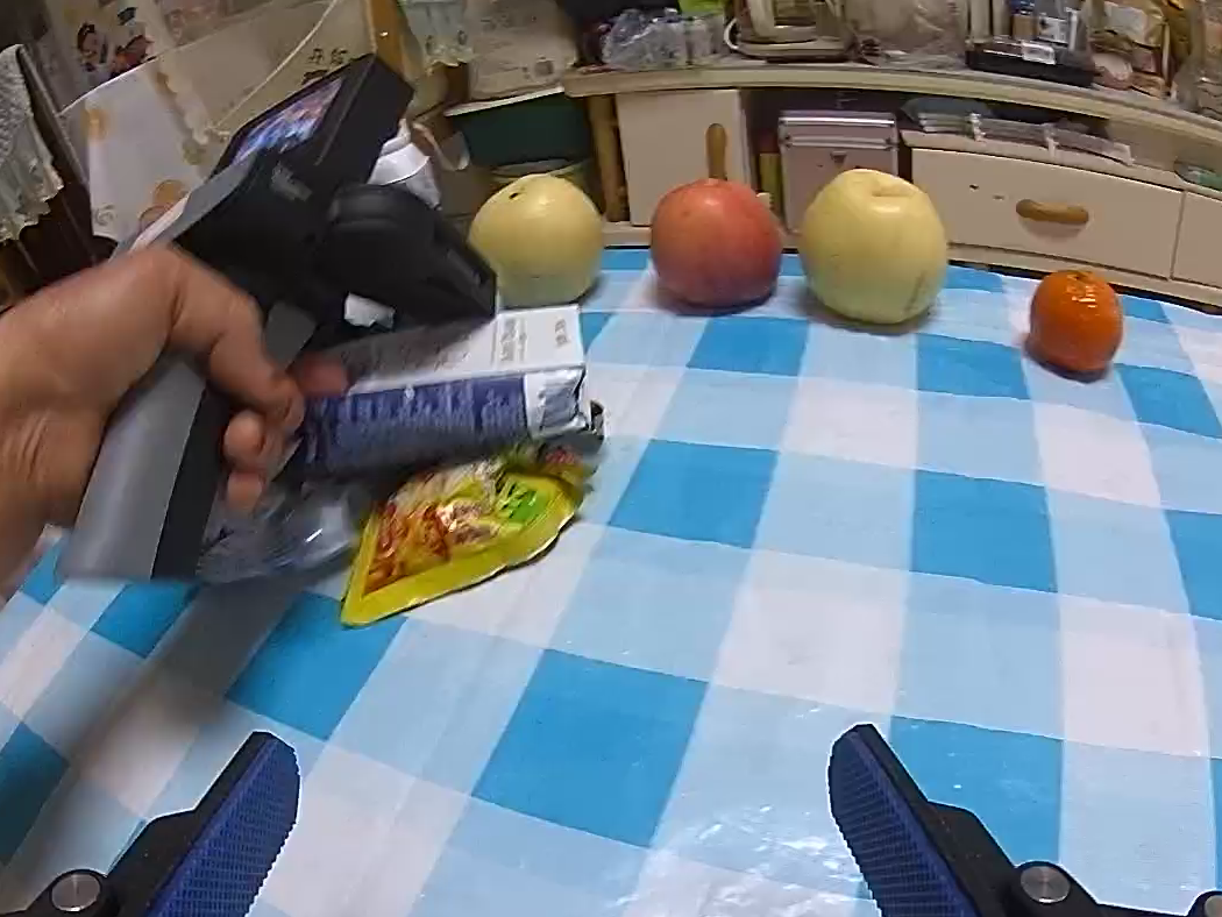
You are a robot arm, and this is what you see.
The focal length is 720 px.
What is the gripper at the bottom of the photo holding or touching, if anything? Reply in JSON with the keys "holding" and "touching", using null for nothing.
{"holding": null, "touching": null}
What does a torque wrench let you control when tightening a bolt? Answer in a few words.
How much turning force is applied
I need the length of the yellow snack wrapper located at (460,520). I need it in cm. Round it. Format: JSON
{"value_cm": 9}
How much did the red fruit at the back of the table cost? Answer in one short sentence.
I can't tell what it cost from the photo.
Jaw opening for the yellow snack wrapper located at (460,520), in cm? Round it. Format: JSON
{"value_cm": 5}
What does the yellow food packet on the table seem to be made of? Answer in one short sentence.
It seems to be made of thin, shiny plastic film.
